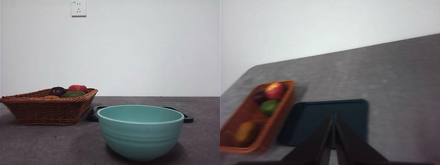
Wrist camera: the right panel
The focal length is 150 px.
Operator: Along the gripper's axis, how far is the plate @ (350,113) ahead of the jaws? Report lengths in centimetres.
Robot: 28.5 centimetres.
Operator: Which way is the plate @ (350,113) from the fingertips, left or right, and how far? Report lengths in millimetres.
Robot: It comes to 52 millimetres to the right.
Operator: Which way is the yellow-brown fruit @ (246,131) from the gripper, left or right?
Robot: Left, as far as I can tell.
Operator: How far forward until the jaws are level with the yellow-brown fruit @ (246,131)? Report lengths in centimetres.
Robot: I'd say 27.1 centimetres.
